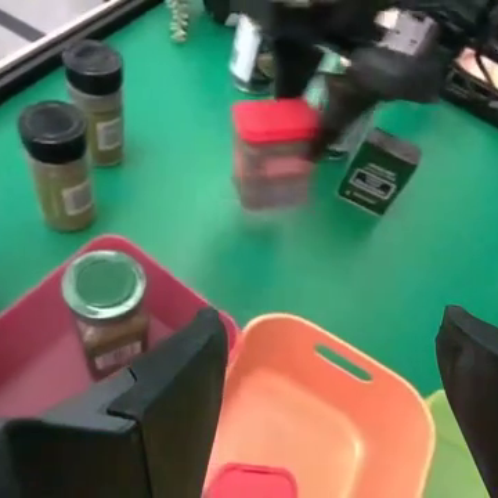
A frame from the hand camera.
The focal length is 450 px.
Moving a pointer rightward across the image, is the herb jar at (x=277, y=123) reached after the green-lidded jar at (x=105, y=277)? Answer: Yes.
Suppose the green-lidded jar at (x=105, y=277) gets packed so it sits right over the herb jar at (x=277, y=123). In the photo, does the green-lidded jar at (x=105, y=277) move left or right? Answer: Right.
